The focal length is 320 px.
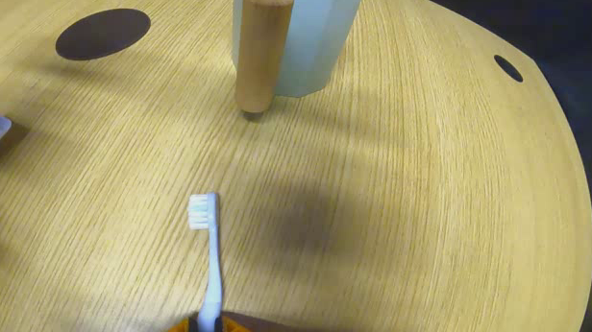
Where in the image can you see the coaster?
[103,34]

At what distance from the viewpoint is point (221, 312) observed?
5.84 inches

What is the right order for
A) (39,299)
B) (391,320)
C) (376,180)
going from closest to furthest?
(39,299) → (391,320) → (376,180)

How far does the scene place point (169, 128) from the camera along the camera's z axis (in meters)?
0.189

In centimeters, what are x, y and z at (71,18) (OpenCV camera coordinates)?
(-22.1, -19.5, 23.2)

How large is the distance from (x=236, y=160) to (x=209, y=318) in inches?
4.21

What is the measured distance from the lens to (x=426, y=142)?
0.778ft

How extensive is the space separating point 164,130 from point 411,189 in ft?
0.579

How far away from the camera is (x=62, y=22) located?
0.744 ft

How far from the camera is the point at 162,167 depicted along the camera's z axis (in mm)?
175

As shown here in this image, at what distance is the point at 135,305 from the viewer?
13.4 cm

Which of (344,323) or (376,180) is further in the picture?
(376,180)

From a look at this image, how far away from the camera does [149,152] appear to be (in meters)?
0.177

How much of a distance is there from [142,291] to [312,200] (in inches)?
4.61

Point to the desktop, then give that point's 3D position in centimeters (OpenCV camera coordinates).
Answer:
(401, 225), at (7.3, 4.2, 19.7)

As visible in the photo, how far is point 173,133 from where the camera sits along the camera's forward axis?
0.615ft

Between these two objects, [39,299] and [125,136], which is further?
[125,136]

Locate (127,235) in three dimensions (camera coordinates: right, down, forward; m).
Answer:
(-0.094, 0.045, 0.151)

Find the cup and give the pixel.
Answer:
(300,23)

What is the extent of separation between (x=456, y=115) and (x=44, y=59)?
1.267 feet

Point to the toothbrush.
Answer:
[213,288]
